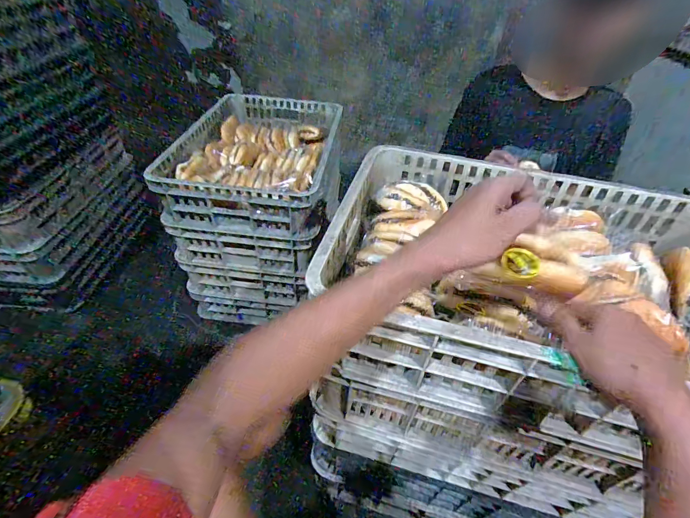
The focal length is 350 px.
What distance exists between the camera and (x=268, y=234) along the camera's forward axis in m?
0.902

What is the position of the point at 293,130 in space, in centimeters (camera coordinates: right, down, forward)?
(-17.8, -44.2, 121.3)

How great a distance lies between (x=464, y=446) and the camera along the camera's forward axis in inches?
20.97

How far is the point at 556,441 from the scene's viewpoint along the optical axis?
0.441 m

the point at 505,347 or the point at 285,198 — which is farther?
the point at 285,198

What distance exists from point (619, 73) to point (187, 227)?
113.1 cm

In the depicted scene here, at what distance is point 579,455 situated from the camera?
1.549 feet

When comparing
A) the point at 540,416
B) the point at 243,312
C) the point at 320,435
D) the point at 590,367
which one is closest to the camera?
the point at 590,367

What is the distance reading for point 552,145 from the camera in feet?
3.081

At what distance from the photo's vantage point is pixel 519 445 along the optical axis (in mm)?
498

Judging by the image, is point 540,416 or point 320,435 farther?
point 320,435

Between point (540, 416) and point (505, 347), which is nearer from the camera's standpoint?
point (505, 347)

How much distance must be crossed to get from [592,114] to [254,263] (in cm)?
95.1

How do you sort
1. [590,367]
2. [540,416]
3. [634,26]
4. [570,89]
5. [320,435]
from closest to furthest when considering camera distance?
[590,367] < [540,416] < [320,435] < [634,26] < [570,89]

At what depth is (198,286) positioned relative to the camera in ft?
3.498

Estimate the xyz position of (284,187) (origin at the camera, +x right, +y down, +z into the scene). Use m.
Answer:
(-0.149, -0.175, 0.861)

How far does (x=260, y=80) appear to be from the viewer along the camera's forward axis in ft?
4.023

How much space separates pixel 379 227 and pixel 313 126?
808mm

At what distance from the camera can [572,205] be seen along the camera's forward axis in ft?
2.083

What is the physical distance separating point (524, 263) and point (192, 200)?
749 mm

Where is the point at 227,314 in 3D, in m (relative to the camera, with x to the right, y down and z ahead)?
(-0.385, 0.181, 1.157)

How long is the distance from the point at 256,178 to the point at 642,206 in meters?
0.834

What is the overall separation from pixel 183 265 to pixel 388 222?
0.724 meters
